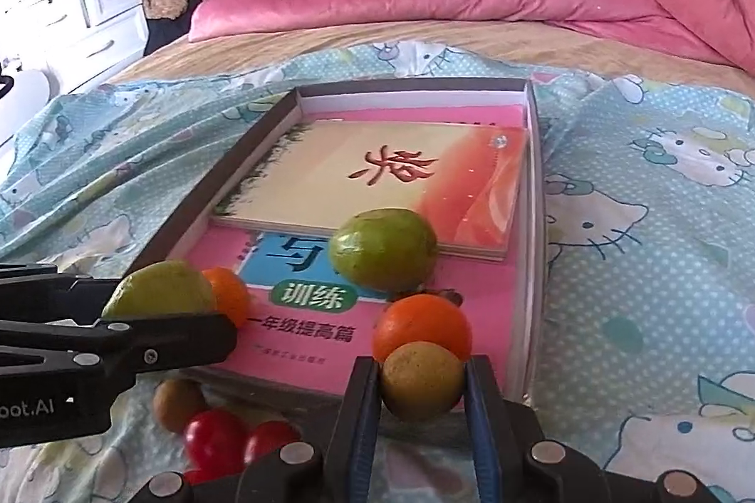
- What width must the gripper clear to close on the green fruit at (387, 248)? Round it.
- 2 in
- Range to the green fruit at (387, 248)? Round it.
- 8 in
